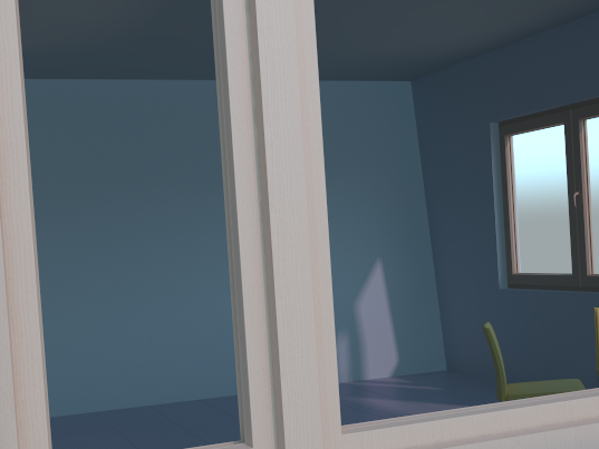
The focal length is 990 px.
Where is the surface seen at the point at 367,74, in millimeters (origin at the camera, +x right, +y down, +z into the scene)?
(559, -1228, 8131)

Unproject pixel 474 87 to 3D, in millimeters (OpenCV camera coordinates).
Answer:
(1356, -1060, 7645)

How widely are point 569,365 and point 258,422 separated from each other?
17.4ft

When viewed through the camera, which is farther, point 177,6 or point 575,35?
point 575,35

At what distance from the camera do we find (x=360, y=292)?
8.14m

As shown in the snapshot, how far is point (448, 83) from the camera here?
8.02 metres

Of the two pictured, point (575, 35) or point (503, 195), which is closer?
point (575, 35)

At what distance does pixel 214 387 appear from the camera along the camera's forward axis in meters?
7.68

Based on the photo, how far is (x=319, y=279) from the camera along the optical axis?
1.78 m

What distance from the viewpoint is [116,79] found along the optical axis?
7.75 metres

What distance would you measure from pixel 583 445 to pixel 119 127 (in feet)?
20.3

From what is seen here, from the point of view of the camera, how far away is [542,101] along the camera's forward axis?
6806mm

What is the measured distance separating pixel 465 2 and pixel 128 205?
3.13 meters

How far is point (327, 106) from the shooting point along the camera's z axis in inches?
328

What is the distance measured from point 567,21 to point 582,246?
149 cm

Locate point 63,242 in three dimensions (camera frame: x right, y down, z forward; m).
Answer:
(-1.73, 0.14, 7.40)

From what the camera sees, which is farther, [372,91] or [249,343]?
[372,91]

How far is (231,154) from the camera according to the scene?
174 centimetres

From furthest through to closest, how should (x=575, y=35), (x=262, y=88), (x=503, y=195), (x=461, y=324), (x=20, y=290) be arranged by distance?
1. (x=461, y=324)
2. (x=503, y=195)
3. (x=575, y=35)
4. (x=262, y=88)
5. (x=20, y=290)

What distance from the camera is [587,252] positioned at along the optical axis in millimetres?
6509

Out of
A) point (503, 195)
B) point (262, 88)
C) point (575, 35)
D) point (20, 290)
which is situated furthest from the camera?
point (503, 195)

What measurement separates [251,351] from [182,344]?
5990 millimetres

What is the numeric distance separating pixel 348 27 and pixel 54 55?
1966 mm
